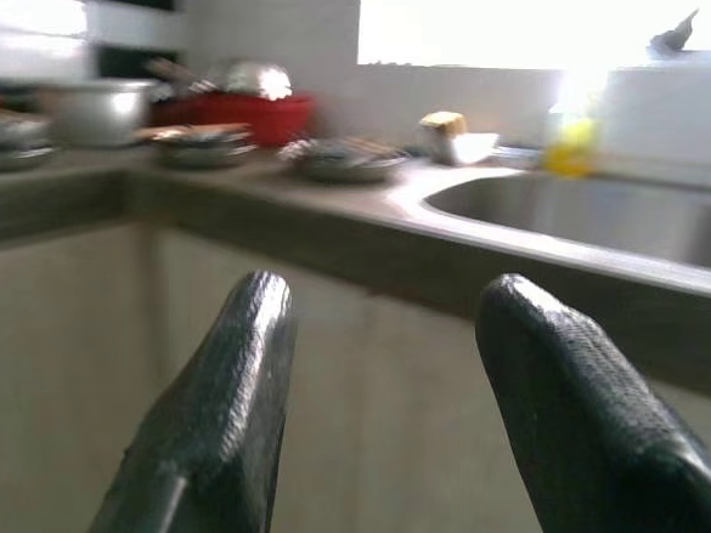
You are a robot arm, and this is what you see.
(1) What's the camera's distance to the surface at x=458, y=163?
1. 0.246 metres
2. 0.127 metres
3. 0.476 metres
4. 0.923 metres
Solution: 4
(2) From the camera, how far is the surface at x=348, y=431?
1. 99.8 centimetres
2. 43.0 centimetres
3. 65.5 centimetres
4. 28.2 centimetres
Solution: 3
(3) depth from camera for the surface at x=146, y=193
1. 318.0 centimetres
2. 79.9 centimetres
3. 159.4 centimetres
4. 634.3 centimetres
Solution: 2
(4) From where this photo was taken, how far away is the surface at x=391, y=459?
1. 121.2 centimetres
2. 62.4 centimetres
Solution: 2
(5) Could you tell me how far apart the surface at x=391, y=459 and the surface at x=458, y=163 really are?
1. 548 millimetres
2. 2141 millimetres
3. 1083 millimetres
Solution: 1
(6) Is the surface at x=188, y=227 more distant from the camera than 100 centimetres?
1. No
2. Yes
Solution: 1
